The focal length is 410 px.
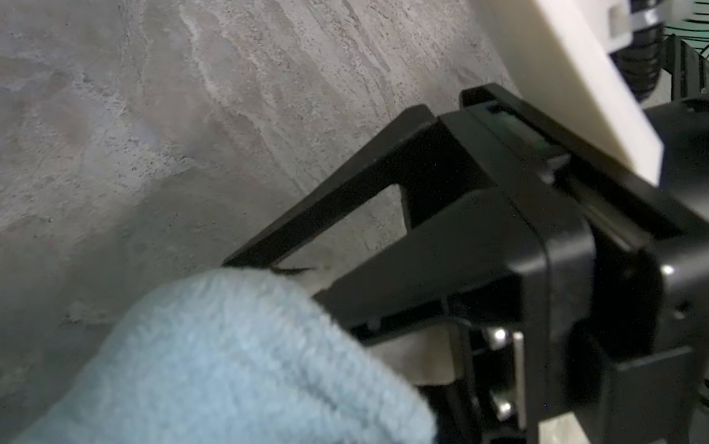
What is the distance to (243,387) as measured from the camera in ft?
0.236

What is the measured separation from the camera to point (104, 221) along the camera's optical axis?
218 millimetres

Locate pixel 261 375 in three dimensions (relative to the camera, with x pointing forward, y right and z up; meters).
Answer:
(0.073, -0.015, -0.023)

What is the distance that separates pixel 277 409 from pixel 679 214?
7.7 centimetres

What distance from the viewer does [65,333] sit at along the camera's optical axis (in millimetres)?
199

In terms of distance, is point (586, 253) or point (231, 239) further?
point (231, 239)

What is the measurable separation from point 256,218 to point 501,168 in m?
0.171

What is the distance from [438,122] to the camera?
11.8 cm

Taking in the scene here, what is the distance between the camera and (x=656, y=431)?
79 mm

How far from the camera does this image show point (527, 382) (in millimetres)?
81

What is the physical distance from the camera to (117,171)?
0.751 ft

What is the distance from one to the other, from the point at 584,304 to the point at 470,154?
41 mm

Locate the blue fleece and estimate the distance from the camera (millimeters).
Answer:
(188, 425), 69 millimeters

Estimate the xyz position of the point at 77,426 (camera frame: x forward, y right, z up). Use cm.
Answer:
(6.9, -4.0, -2.8)

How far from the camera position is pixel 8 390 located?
188 millimetres

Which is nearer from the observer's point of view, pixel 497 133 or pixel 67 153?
pixel 497 133

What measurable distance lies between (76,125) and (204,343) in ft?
0.688

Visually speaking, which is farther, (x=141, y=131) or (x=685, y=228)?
(x=141, y=131)
